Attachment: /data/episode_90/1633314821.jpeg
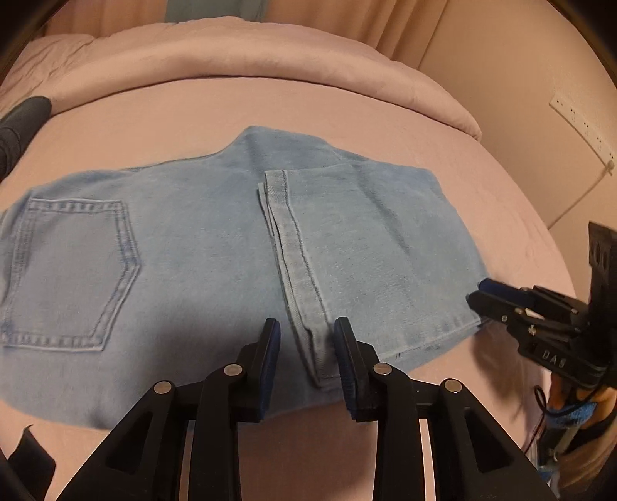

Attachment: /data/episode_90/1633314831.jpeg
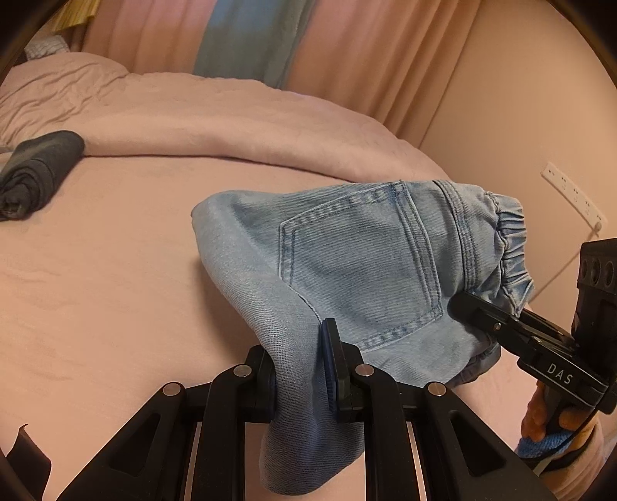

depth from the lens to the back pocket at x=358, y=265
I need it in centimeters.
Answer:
~14.9 centimeters
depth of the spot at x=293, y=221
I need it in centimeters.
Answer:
~15.5 centimeters
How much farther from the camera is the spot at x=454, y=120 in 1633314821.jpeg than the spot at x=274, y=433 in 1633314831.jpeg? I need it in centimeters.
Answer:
42.1 centimeters
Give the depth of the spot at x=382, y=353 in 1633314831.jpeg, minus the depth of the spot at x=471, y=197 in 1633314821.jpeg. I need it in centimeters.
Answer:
-14.0 centimeters
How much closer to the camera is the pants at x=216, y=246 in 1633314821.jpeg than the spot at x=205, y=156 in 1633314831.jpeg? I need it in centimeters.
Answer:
29.6 centimeters
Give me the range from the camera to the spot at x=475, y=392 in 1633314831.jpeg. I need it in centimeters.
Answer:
~22.6 centimeters
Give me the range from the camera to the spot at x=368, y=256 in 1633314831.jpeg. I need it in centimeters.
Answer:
~14.8 centimeters
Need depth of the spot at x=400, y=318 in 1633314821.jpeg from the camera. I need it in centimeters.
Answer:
~13.1 centimeters
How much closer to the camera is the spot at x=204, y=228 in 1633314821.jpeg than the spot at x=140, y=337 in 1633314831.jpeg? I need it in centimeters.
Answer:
3.5 centimeters
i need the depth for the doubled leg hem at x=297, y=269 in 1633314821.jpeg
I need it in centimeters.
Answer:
~13.3 centimeters
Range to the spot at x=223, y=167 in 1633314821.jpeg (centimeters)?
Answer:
~16.6 centimeters
